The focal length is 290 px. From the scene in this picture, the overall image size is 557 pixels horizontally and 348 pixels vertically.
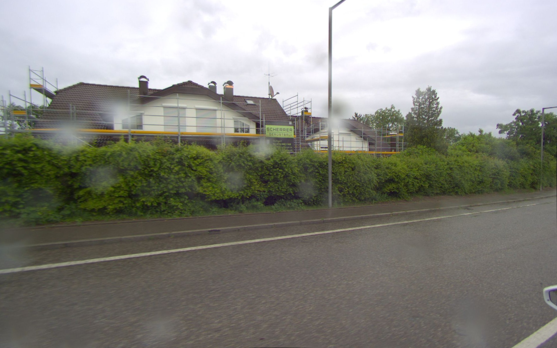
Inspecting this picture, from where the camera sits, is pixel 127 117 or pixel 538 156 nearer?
pixel 127 117

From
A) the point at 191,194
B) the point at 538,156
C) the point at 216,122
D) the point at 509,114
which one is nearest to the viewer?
the point at 191,194

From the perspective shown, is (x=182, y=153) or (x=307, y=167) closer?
(x=182, y=153)

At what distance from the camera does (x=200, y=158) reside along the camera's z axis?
9691 millimetres

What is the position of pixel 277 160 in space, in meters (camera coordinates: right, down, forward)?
(-0.13, -0.59, 11.31)

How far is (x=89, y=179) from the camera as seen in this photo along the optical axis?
8137mm

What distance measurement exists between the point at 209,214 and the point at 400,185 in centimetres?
1103

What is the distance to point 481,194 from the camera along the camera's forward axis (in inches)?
823

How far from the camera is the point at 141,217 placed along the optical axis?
8494 mm

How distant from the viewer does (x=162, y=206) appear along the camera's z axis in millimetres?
8880

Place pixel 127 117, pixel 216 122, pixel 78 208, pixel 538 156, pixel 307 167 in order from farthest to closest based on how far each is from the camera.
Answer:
1. pixel 538 156
2. pixel 216 122
3. pixel 127 117
4. pixel 307 167
5. pixel 78 208

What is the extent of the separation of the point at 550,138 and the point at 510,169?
3594 centimetres

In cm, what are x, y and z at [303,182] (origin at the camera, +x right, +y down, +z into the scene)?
(99, 28, 1236)

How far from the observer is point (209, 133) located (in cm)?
1725

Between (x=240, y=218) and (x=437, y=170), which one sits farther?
(x=437, y=170)

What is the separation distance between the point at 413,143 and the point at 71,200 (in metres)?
20.5

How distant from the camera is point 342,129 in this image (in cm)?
2734

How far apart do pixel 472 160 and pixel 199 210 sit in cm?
2050

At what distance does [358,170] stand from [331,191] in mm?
2102

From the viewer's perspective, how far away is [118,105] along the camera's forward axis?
20.0 metres

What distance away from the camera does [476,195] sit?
20.3 meters

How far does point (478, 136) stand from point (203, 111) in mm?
26134

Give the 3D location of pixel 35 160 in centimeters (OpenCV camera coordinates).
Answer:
(-618, -38, 720)
